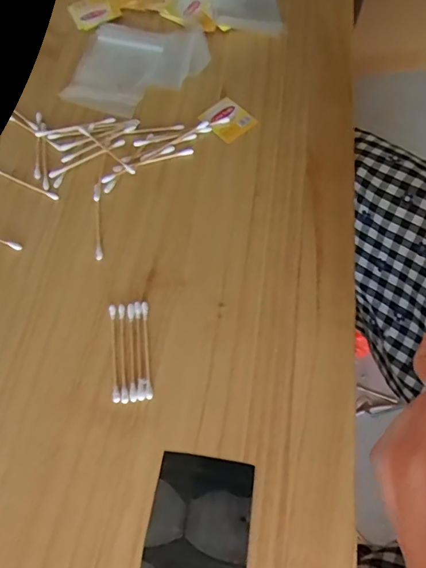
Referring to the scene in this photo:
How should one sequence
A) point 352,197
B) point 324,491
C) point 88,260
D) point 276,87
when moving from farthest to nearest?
point 276,87, point 352,197, point 88,260, point 324,491

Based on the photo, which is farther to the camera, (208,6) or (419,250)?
(208,6)

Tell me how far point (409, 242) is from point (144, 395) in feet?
0.85

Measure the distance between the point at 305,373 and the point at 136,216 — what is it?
184mm

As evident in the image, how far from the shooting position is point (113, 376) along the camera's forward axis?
30.2 centimetres

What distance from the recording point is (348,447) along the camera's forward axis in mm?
284

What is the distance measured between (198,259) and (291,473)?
169 millimetres

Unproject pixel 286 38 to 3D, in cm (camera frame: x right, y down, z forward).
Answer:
(7.7, -25.7, 45.4)

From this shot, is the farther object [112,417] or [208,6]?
[208,6]

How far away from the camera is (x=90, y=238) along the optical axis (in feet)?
1.14

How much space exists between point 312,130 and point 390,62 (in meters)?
1.47

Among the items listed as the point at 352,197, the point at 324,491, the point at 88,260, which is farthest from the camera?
the point at 352,197

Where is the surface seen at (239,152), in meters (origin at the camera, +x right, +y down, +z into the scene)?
(0.024, -0.119, 0.394)

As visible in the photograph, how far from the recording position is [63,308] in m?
0.32

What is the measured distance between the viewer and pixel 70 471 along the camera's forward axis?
11.12 inches

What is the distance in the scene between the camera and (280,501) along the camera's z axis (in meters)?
0.27

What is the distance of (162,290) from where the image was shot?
0.33 m

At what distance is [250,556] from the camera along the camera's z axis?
10.28 inches

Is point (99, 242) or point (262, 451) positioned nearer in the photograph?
point (262, 451)

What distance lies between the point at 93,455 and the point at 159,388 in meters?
0.06

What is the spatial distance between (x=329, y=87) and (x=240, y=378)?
1.025 feet

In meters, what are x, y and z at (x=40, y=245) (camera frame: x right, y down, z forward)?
(-0.137, -0.031, 0.345)

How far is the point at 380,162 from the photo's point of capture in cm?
39.2
